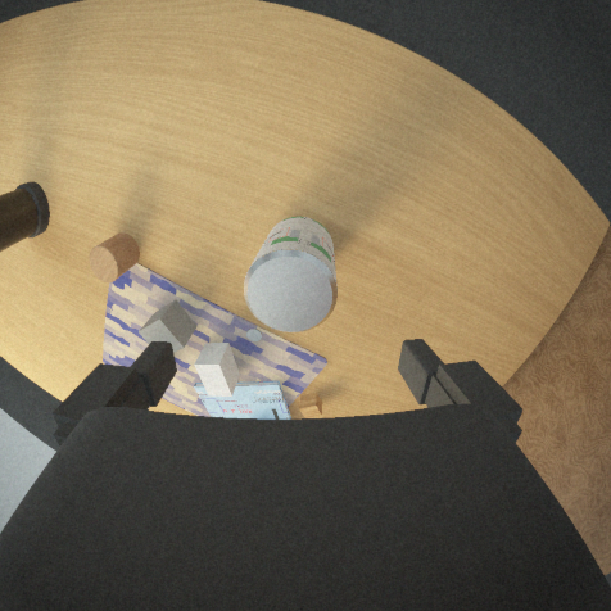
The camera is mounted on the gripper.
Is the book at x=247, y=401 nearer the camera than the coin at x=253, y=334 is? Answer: Nope
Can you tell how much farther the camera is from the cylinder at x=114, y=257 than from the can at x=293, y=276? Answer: That's about 63 millimetres.
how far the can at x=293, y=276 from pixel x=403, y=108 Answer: Roughly 205 millimetres.
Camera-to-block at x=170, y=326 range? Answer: That's 327 millimetres.
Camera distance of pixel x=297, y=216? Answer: Pixel x=297, y=216 sits about 295 millimetres away.
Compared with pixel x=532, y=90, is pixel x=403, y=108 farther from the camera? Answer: Nope
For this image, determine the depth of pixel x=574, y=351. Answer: I'd estimate 325 millimetres.
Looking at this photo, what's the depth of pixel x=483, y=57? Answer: 623 millimetres, roughly.
